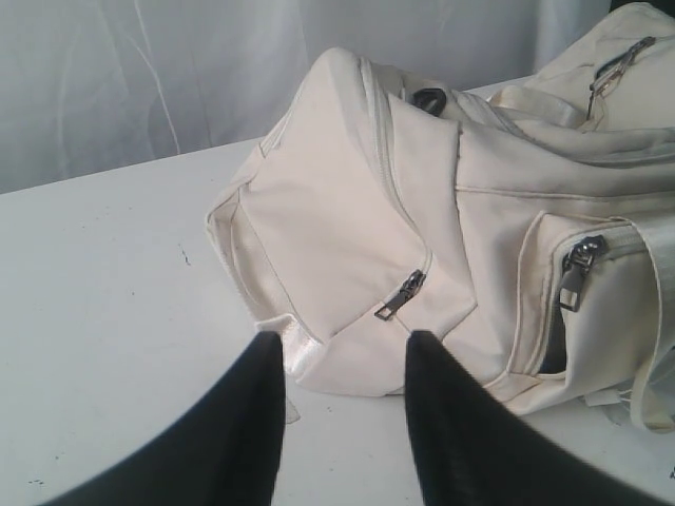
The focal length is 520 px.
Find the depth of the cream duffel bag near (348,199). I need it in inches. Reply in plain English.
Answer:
The distance between the lens and the cream duffel bag near (348,199) is 13.1 inches.
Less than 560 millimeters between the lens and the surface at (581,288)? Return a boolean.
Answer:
True
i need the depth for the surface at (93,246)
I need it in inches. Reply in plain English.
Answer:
In this image, the depth of the surface at (93,246) is roughly 20.3 inches.
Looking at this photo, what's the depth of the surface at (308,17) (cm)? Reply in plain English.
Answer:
The surface at (308,17) has a depth from the camera of 75.7 centimeters.
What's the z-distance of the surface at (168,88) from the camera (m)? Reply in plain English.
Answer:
In this image, the depth of the surface at (168,88) is roughly 0.727 meters.
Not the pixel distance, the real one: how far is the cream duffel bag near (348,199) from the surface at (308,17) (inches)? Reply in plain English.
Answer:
A straight line from the cream duffel bag near (348,199) to the surface at (308,17) would be 20.2 inches long.
